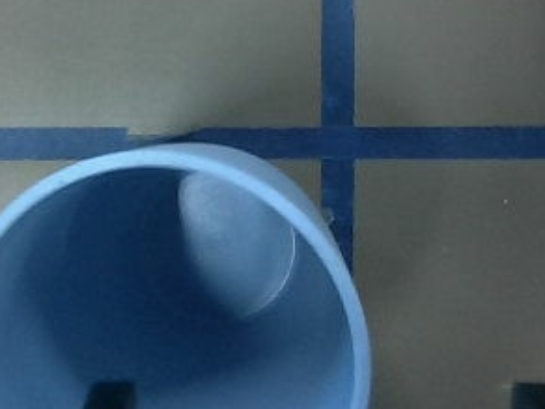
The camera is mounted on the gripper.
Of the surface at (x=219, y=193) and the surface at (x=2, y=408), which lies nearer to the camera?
The surface at (x=2, y=408).
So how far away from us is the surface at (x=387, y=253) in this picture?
26 centimetres.
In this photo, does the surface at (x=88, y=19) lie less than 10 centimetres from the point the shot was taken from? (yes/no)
No.
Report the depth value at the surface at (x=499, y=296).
26 centimetres.
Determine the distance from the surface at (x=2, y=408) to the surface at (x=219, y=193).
10 centimetres.
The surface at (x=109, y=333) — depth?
23 centimetres.
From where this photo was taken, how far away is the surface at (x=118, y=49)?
26 centimetres.
